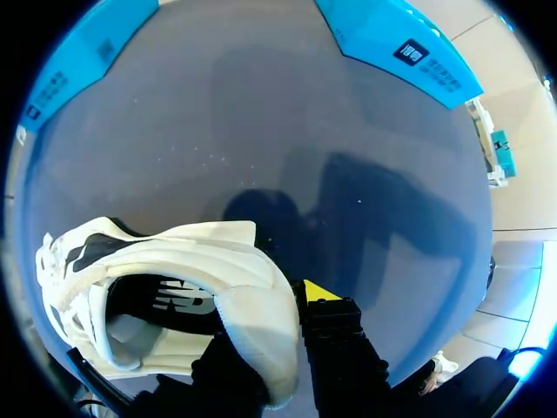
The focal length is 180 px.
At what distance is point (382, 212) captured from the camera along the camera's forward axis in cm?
20.0

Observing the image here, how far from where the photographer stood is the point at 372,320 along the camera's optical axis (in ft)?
0.631

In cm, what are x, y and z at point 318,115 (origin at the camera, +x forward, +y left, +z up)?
(18.5, -3.1, 11.2)

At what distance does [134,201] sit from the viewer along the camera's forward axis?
0.437ft

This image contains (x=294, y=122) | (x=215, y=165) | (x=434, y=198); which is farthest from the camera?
(x=434, y=198)

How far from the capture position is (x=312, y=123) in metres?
0.183

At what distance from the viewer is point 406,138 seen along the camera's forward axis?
22.2 centimetres

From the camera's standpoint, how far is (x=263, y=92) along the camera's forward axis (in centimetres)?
17.0

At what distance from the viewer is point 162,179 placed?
142 millimetres

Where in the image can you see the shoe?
(192, 256)

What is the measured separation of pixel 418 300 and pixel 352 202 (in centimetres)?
20.5

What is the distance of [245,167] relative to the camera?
0.164m

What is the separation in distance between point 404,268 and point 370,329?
9.4cm

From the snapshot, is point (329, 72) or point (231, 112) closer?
point (231, 112)

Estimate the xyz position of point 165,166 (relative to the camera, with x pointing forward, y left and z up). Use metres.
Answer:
(0.144, 0.121, 0.046)

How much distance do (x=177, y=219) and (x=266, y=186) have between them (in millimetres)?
90

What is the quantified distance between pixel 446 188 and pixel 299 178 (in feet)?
0.961

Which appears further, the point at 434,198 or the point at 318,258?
the point at 434,198
